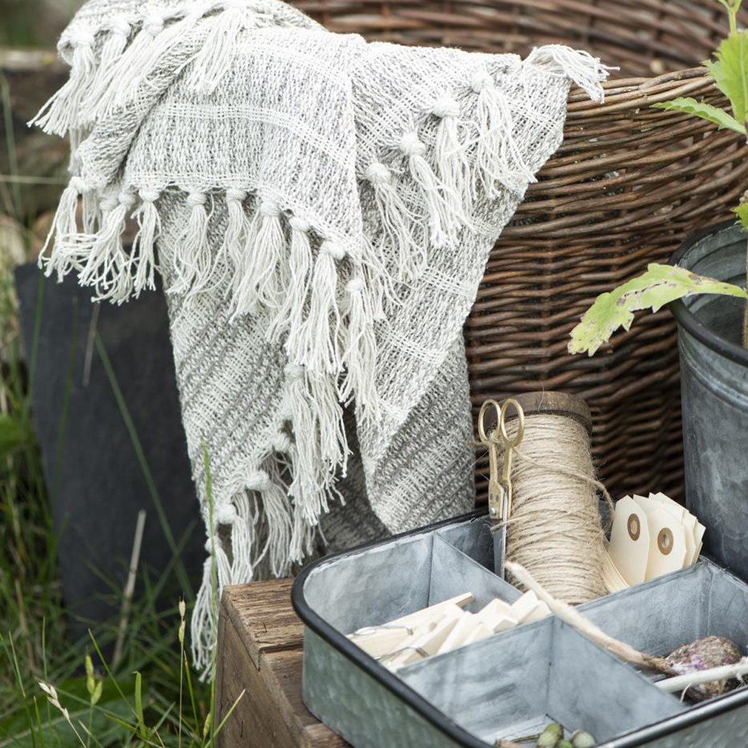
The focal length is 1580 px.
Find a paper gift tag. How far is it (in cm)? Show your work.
Location: (629, 540)
Edge pixels: (628, 496), (632, 584)
Size in the image = √((632 − 628)² + (584 − 496)²) = 88 px
True size ≈ 5.9 cm
Distance = focal length × true size / size in the image = 1580 × 5.9 / 88 = 105.9 cm
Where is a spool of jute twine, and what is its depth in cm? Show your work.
Location: (556, 498)
Edge pixels: (546, 392), (567, 601)
Size in the image = √((567 − 546)² + (601 − 392)²) = 210 px
True size ≈ 13.9 cm
Distance = focal length × true size / size in the image = 1580 × 13.9 / 210 = 104.6 cm
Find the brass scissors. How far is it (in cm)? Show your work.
Location: (505, 478)
Edge pixels: (500, 576), (505, 400)
Size in the image = √((505 − 500)² + (576 − 400)²) = 176 px
True size ≈ 11.7 cm
Distance = focal length × true size / size in the image = 1580 × 11.7 / 176 = 105.0 cm
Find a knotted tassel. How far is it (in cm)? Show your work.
Location: (314, 440)
Edge pixels: (311, 374), (315, 523)
Size in the image = √((315 − 311)² + (523 − 374)²) = 149 px
True size ≈ 10.5 cm
Distance = focal length × true size / size in the image = 1580 × 10.5 / 149 = 111.3 cm
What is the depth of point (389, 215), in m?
1.068
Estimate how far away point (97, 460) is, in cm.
146.6
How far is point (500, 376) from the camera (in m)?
1.181
